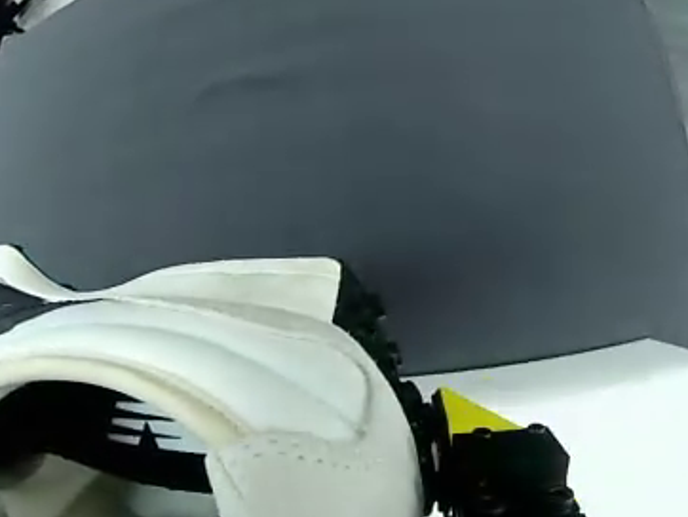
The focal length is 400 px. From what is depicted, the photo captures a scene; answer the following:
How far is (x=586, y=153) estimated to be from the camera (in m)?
0.392

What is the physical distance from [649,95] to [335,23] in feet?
1.386

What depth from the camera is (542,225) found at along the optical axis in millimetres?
399

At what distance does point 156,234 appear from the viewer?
0.473 meters

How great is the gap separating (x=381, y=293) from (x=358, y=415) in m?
0.350

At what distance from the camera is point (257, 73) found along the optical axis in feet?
1.504

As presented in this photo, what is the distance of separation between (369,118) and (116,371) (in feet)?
1.346

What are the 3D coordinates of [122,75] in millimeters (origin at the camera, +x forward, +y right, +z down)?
(497, -347, -267)

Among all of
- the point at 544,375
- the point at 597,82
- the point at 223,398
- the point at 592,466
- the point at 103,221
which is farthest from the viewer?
the point at 103,221

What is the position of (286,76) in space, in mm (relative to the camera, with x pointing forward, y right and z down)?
(452, -76, -218)

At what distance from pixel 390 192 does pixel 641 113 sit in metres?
0.343

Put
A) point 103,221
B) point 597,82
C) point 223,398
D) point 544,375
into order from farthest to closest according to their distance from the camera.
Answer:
point 103,221
point 597,82
point 544,375
point 223,398

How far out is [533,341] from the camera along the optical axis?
1.301 feet

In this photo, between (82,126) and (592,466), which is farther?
(82,126)

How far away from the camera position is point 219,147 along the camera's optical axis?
1.517ft

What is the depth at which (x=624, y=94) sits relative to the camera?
38.4cm

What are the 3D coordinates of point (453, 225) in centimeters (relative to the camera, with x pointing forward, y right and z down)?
(41.6, 11.6, -3.5)

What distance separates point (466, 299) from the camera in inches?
16.17

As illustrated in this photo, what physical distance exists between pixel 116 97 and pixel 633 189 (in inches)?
28.11

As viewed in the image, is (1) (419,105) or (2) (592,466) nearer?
(2) (592,466)

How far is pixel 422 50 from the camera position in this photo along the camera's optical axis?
42.8 cm

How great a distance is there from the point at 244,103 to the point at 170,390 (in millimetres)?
453

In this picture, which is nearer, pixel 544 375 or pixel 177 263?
pixel 544 375
